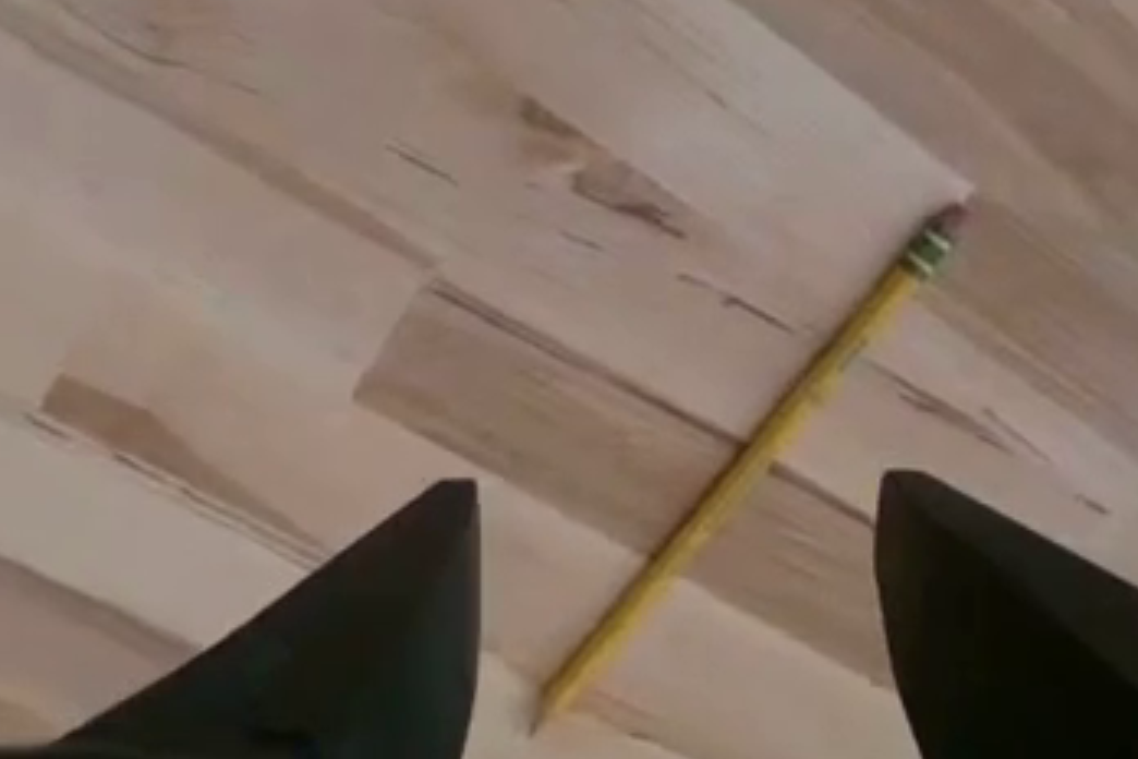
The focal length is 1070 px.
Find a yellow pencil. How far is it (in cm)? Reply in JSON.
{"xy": [917, 266], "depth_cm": 26.9}
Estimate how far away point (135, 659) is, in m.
0.293
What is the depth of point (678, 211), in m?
0.261
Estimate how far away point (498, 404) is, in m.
0.275
